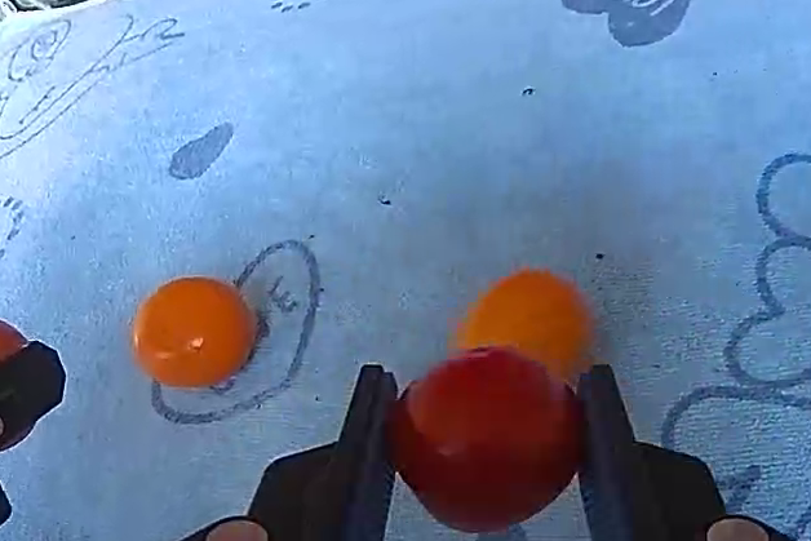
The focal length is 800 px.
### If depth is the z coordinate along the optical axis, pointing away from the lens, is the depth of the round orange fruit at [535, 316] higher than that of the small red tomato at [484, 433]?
Yes.

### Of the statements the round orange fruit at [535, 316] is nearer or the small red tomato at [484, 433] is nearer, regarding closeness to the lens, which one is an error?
The round orange fruit is nearer.

